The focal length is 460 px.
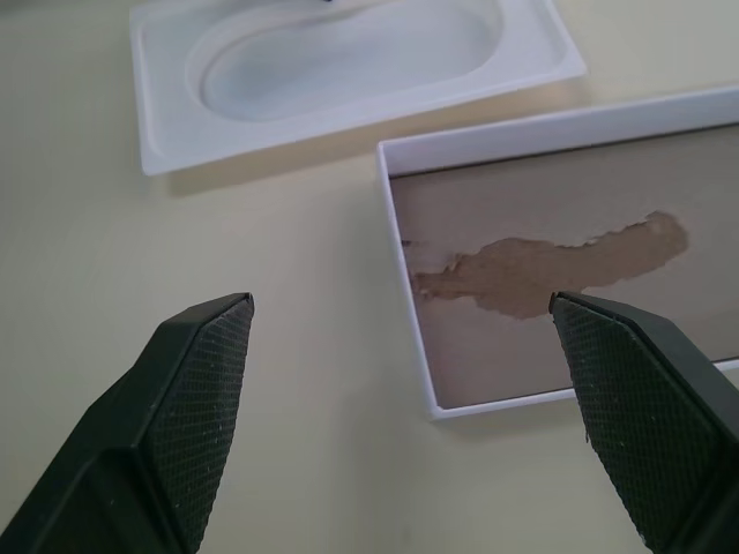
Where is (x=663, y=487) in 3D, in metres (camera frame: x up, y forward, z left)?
(-0.030, 0.064, -0.043)

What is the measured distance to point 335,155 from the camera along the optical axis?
7.30 inches

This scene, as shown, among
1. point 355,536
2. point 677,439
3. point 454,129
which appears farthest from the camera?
point 454,129

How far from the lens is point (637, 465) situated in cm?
7.0

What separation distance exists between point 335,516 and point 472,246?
99 millimetres

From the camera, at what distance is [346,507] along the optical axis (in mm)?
130

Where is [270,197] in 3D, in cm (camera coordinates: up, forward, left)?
(3.1, 18.0, 3.7)

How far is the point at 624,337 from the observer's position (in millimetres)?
73

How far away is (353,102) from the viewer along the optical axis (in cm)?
19.6

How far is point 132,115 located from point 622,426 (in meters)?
0.216

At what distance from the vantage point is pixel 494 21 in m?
0.211

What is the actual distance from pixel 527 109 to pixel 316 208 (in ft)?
0.323

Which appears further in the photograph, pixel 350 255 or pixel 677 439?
pixel 350 255

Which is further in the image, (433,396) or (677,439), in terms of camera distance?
(433,396)

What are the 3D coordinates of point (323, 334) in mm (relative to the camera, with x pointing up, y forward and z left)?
(-19, 153, 13)

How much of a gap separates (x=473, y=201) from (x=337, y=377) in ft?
0.270

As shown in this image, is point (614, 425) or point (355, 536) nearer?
point (614, 425)

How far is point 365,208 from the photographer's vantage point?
0.174 m

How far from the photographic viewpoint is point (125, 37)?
8.72 inches

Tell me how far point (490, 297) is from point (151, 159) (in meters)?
0.147

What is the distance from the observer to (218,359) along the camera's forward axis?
79mm

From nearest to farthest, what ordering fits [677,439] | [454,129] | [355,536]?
[677,439] < [355,536] < [454,129]

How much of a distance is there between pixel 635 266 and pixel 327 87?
144 millimetres
